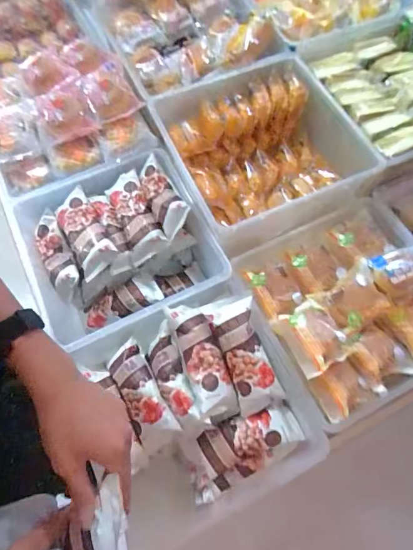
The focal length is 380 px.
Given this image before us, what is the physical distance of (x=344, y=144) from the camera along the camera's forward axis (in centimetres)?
62.2

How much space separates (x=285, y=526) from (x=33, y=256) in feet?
3.740

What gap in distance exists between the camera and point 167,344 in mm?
565

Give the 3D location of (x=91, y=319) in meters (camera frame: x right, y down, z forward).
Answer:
(-0.201, 0.077, 0.664)

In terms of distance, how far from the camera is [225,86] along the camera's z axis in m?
0.679

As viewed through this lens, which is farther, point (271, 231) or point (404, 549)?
point (404, 549)

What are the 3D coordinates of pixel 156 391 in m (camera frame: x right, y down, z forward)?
(-0.072, 0.169, 0.551)

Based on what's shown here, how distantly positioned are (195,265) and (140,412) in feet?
0.930

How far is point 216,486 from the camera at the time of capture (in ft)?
1.767

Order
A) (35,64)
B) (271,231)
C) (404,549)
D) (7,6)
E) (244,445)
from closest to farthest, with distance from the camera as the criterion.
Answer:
1. (244,445)
2. (271,231)
3. (35,64)
4. (7,6)
5. (404,549)

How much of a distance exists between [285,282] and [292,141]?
27.5 centimetres

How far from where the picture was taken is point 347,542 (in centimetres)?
113.3

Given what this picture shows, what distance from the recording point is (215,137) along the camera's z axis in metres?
0.683

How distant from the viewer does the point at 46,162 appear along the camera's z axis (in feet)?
2.306

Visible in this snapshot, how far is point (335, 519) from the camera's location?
3.847 ft

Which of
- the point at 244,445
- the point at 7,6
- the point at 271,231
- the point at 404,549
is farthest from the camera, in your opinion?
the point at 404,549

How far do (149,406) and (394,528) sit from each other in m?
1.008

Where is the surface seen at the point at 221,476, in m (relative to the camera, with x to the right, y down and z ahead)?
(0.022, 0.284, 0.538)

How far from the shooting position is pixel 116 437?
366mm

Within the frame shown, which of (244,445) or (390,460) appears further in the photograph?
(390,460)

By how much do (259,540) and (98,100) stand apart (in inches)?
51.85

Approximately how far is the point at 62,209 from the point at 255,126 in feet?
1.216

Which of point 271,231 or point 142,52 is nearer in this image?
point 271,231
